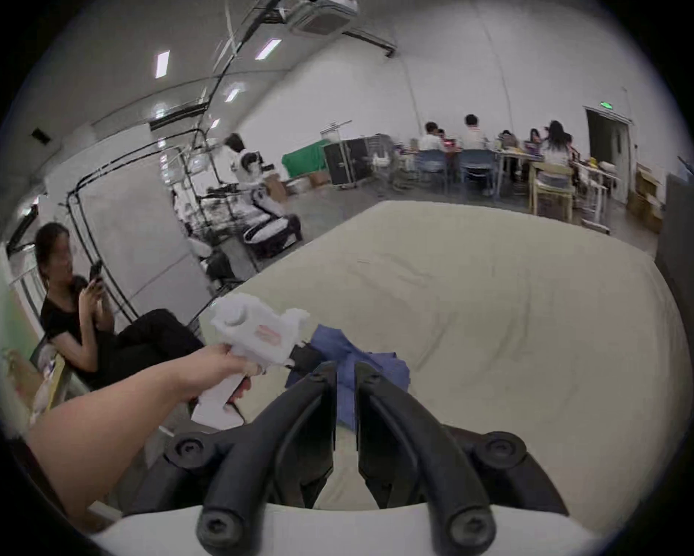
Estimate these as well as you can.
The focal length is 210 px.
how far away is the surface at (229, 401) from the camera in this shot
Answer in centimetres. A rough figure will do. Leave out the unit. 23
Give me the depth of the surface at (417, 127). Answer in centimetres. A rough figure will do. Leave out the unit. 484
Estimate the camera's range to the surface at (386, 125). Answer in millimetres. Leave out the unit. 5413
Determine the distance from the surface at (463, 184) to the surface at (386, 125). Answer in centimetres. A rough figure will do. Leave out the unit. 453
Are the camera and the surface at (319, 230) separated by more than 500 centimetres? no
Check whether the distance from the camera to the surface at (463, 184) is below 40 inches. no
